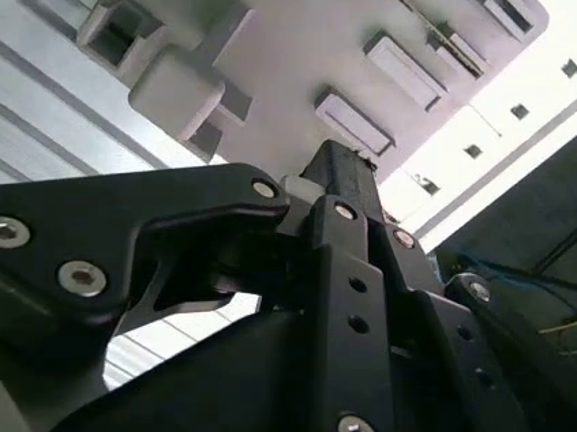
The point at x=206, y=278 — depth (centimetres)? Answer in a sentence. From the lens, the point at x=206, y=278 is about 10.8 centimetres away.
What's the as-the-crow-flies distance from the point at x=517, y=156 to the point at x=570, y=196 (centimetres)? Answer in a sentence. The estimated distance from the point at x=570, y=196 to the point at x=517, y=156 is 105.0 centimetres.
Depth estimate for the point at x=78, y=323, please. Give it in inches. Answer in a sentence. The distance from the camera to the point at x=78, y=323 is 2.7 inches.
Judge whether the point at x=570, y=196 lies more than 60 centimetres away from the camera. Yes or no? Yes
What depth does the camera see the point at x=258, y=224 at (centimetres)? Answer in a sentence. The point at x=258, y=224 lies at roughly 10.8 centimetres from the camera.
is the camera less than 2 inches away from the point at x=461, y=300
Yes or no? No
